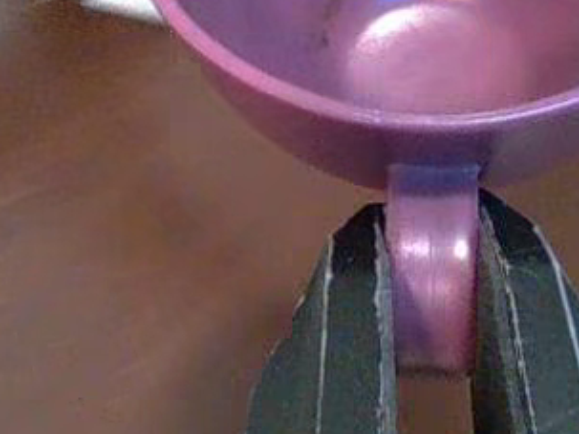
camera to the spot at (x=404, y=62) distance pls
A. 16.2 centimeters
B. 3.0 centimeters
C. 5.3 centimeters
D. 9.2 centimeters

A. 16.2 centimeters

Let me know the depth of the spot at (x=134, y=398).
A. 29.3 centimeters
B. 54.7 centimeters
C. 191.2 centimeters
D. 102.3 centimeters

A. 29.3 centimeters

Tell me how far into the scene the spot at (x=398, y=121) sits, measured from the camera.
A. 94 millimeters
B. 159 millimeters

A. 94 millimeters

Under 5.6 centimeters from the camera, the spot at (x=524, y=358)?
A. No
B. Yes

A. No

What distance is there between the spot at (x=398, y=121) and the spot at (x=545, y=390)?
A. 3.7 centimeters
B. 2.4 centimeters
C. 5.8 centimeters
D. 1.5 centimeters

A. 3.7 centimeters

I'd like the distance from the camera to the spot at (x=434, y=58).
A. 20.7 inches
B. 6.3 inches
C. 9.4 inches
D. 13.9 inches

B. 6.3 inches

